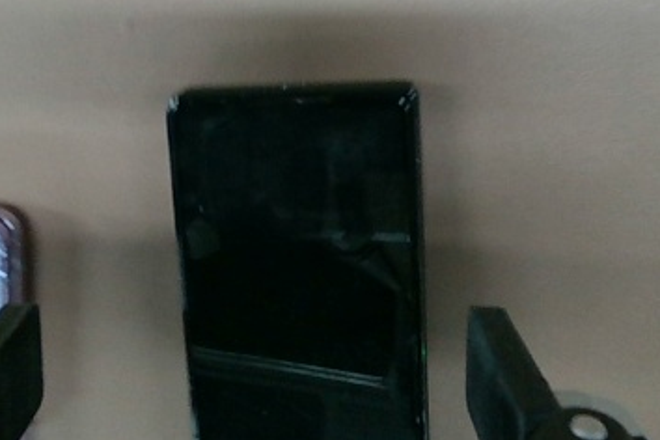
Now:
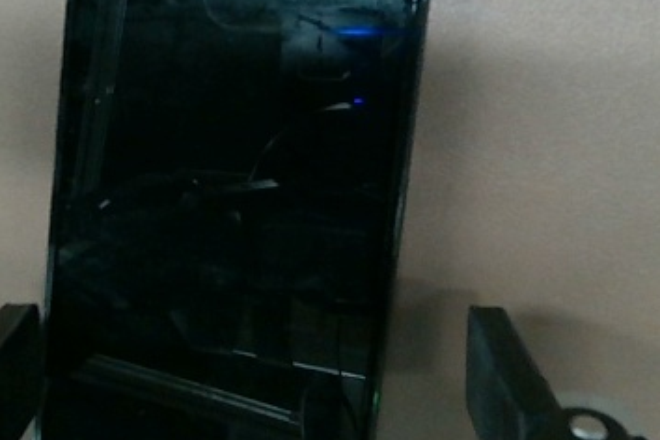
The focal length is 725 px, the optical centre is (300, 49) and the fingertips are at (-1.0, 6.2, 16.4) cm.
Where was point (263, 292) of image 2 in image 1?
[334, 305]
